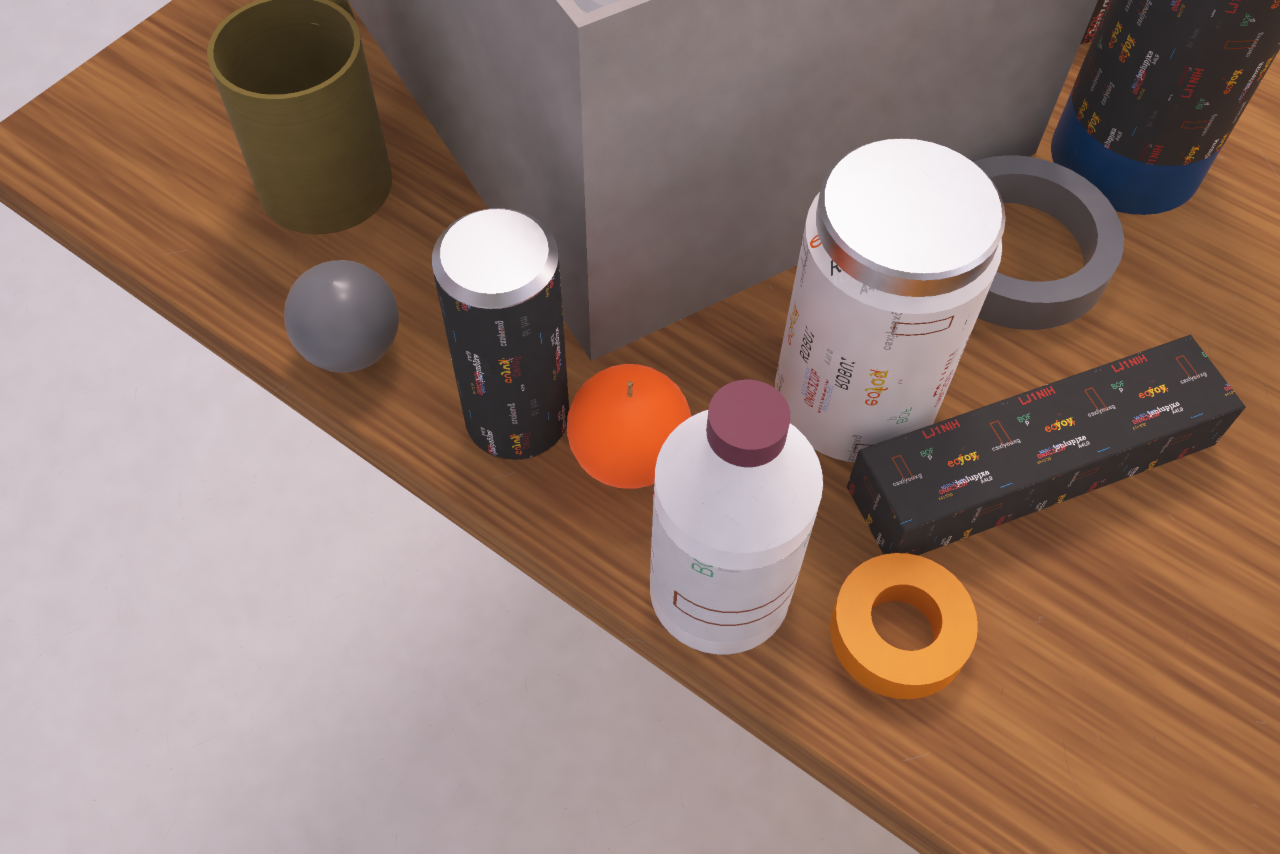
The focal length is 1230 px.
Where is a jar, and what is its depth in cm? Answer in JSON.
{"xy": [886, 292], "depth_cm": 49.8}
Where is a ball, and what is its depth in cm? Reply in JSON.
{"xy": [341, 316], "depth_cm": 59.5}
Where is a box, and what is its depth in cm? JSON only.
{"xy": [1041, 447], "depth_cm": 57.6}
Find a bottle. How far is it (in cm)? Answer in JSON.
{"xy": [732, 519], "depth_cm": 46.3}
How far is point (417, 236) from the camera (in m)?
0.687
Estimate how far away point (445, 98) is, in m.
0.675
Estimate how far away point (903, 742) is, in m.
0.541
